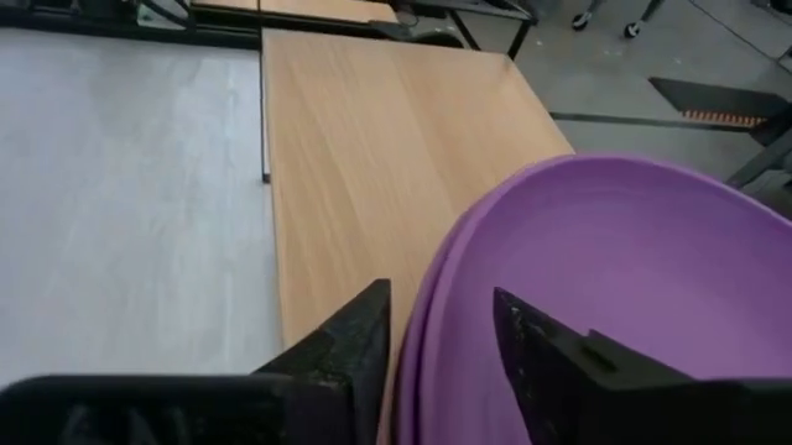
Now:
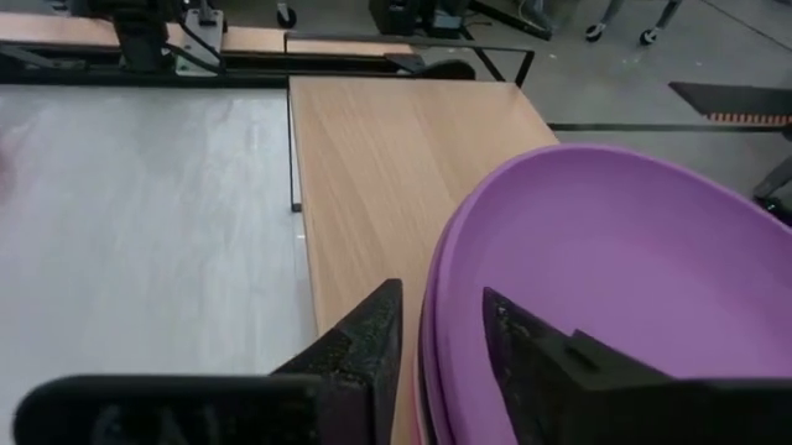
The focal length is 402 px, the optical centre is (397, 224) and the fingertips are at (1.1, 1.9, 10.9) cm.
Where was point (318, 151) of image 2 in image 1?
[292, 115]
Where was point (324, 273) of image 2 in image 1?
[294, 257]
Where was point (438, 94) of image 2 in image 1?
[428, 62]
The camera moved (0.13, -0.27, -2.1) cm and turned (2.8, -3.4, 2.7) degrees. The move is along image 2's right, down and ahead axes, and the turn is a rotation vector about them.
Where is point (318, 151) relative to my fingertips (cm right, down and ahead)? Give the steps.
Match in image 1: (292, 115)
Lens distortion: small, but the shift is too small to rely on once the turn is undone
Depth by eye ~ 24.9 cm
Right of the camera = (x - centre x) * depth / focal length = (318 - 397) * 24.9 / 402 = -4.9 cm
Down from the camera = (y - centre y) * depth / focal length = (151 - 224) * 24.9 / 402 = -4.5 cm
From the fingertips = (right, down, depth) - fingertips = (-4.9, -4.5, 24.9) - (1.1, 1.9, 10.9) = (-6.0, -6.4, 14.0) cm
Would the fingertips close on that exact spot? no
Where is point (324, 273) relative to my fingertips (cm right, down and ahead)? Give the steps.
Match in image 1: (294, 257)
Lens distortion: small
Without the rotation = (294, 257) rotated by (-2.8, 3.4, -2.7) degrees = (321, 281)
Shift in y = 281 - 273 = 8 px, too small to triangulate
Depth by eye ~ 19.2 cm
Right of the camera = (x - centre x) * depth / focal length = (324 - 397) * 19.2 / 402 = -3.5 cm
Down from the camera = (y - centre y) * depth / focal length = (273 - 224) * 19.2 / 402 = 2.3 cm
From the fingertips = (right, down, depth) - fingertips = (-3.5, 2.3, 19.2) - (1.1, 1.9, 10.9) = (-4.6, 0.4, 8.3) cm
Would the fingertips close on that exact spot? no
